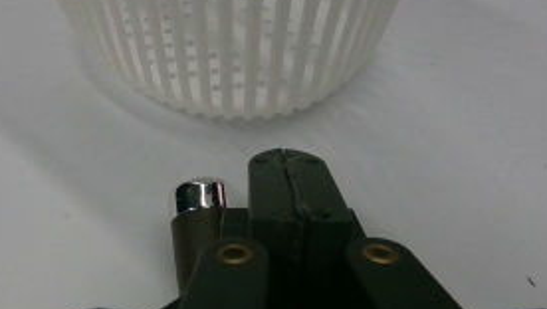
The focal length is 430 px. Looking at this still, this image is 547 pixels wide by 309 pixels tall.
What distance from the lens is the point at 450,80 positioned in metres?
0.172

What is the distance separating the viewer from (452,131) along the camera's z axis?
0.159m

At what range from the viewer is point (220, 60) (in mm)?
126

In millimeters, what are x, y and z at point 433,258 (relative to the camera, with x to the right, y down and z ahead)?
(48, 32, 133)

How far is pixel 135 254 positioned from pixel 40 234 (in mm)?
31

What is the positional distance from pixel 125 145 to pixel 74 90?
34 millimetres

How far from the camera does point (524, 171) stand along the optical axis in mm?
152

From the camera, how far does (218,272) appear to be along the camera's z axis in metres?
0.063

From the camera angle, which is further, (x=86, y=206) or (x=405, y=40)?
(x=405, y=40)

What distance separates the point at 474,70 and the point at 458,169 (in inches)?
1.90

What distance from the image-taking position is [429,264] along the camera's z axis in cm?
13.2

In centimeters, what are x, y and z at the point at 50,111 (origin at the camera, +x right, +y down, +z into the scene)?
(-8.2, -1.6, 15.4)

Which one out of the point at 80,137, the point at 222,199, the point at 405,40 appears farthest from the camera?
the point at 405,40

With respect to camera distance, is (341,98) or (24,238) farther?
(341,98)

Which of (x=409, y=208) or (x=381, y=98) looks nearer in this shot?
(x=409, y=208)

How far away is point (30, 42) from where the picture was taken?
0.564 ft

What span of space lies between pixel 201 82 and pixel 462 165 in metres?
0.093

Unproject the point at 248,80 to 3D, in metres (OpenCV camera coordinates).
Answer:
(-0.008, -0.023, 0.132)

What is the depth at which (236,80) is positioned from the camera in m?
0.133

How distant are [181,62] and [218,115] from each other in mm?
31

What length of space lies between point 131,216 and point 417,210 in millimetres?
92

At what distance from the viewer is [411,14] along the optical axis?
191mm

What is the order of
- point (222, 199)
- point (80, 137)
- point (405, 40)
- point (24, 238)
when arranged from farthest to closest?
point (405, 40) → point (80, 137) → point (24, 238) → point (222, 199)
